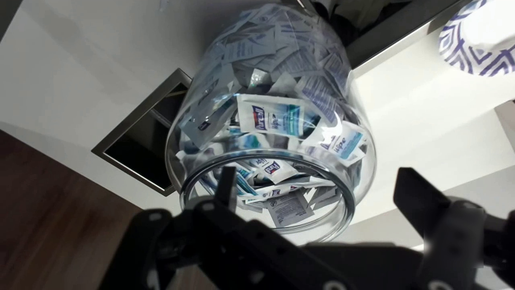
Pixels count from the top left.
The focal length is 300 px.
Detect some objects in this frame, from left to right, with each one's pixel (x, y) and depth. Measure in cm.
1. Purell wipe packet: [200, 134], 27.9 cm
2. Purell wipe packet: [254, 45], 28.8 cm
3. Purell wipe packet: [260, 82], 25.7 cm
4. Purell wipe packet: [262, 114], 26.5 cm
5. Purell wipe packet: [265, 193], 35.9 cm
6. clear glass jar: [274, 98], 25.6 cm
7. Purell wipe packet: [277, 170], 31.6 cm
8. Purell wipe packet: [285, 210], 38.1 cm
9. Purell wipe packet: [285, 85], 25.1 cm
10. Purell wipe packet: [301, 63], 26.8 cm
11. Purell wipe packet: [308, 182], 31.8 cm
12. Purell wipe packet: [316, 89], 25.4 cm
13. Purell wipe packet: [321, 193], 35.6 cm
14. Purell wipe packet: [334, 198], 32.8 cm
15. Purell wipe packet: [342, 140], 25.8 cm

